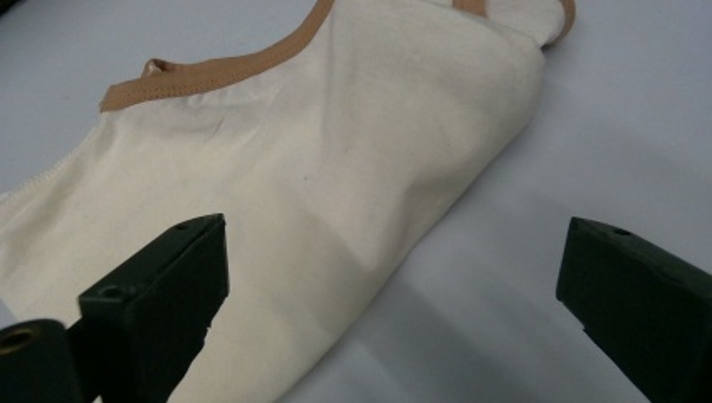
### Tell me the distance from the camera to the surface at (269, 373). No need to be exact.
Approx. 0.12 meters

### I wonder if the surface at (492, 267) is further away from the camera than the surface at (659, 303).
Yes

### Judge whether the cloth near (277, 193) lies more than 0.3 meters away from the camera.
No

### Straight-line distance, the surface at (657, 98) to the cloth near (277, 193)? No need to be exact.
Approx. 0.15 meters

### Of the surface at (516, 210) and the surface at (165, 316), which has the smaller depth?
The surface at (165, 316)

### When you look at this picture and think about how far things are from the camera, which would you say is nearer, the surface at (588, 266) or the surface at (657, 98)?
The surface at (588, 266)

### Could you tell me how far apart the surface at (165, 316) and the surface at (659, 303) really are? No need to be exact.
Approx. 0.09 meters

